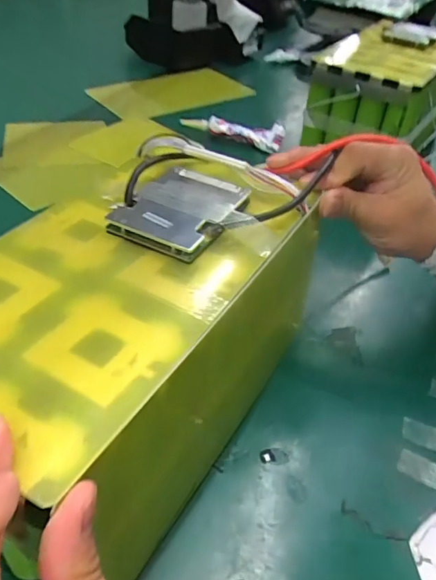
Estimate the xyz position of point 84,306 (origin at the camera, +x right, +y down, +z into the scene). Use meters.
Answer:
(-0.068, 0.008, 0.256)

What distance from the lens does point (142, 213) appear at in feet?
1.01

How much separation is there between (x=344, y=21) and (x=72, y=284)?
36.78 inches

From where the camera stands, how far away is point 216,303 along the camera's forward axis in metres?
0.27

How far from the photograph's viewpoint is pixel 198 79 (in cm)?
97.1

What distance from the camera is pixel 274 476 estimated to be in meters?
0.35

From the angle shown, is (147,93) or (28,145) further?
(147,93)

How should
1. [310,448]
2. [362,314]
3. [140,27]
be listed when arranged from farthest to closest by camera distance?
[140,27], [362,314], [310,448]

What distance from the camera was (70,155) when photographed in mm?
674

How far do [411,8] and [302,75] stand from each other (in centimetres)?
28.9

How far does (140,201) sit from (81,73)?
0.99 m

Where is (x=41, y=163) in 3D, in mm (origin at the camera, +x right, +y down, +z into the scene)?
(-233, -167, 663)

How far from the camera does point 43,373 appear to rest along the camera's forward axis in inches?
8.73

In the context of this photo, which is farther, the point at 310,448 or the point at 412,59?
the point at 412,59

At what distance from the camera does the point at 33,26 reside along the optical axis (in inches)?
43.63

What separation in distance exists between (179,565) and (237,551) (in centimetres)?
3.6

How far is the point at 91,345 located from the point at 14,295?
55mm

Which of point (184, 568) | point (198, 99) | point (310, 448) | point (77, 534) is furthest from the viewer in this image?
point (198, 99)

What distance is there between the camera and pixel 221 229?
304mm

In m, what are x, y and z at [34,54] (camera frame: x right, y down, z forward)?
(-0.430, -0.551, 1.178)

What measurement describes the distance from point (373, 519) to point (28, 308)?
10.08 inches

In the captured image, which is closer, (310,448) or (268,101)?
(310,448)

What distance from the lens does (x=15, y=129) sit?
2.273 ft
